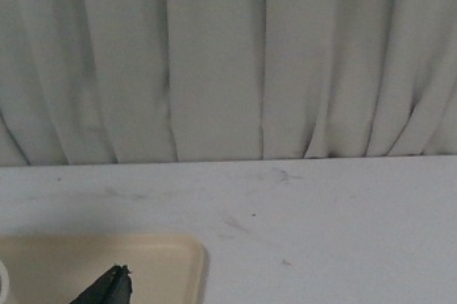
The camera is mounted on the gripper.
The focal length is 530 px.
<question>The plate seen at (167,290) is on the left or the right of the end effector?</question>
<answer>Left.</answer>
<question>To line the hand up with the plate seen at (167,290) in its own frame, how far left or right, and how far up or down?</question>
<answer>10.4 centimetres left, 25.5 centimetres down.</answer>
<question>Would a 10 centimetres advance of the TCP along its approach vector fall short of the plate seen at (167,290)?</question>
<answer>Yes.</answer>
